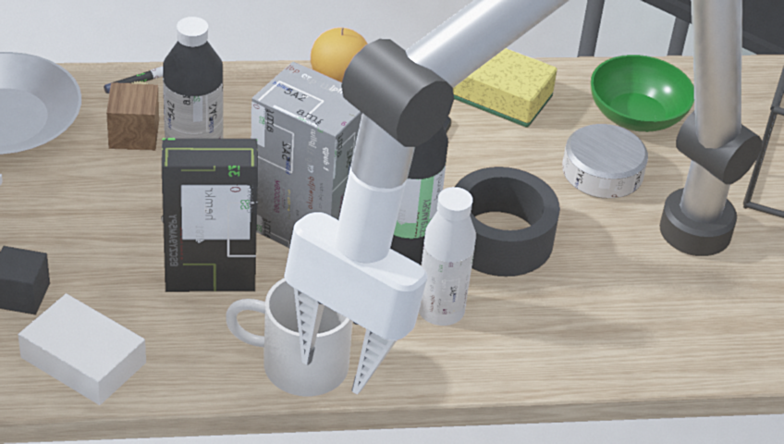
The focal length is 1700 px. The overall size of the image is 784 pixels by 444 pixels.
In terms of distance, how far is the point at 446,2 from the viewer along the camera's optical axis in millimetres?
3336

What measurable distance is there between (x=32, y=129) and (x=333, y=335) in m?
0.462

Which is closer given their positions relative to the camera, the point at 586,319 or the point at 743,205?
the point at 586,319

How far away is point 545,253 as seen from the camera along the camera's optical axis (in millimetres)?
1658

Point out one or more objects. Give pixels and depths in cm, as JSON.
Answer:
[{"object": "can", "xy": [605, 161], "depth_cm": 173.2}, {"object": "sponge", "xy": [509, 87], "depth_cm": 180.1}]

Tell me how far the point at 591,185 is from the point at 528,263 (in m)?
0.134

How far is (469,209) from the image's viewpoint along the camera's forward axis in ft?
4.974

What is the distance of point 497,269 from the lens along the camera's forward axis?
164.5 centimetres

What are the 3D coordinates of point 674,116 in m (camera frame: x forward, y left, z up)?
(1.790, -0.297, 0.111)

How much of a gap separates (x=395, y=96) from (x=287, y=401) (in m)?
0.422

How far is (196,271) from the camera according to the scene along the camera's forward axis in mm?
1588

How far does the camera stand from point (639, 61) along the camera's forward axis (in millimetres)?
1864

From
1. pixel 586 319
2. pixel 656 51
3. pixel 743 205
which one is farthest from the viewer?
pixel 656 51

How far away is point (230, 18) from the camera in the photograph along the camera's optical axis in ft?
10.665

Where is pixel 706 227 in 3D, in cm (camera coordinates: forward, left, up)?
(167.2, -30.9, -0.5)

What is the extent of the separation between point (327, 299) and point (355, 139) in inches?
11.28

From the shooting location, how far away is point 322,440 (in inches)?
99.24

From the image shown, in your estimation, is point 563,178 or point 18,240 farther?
point 563,178
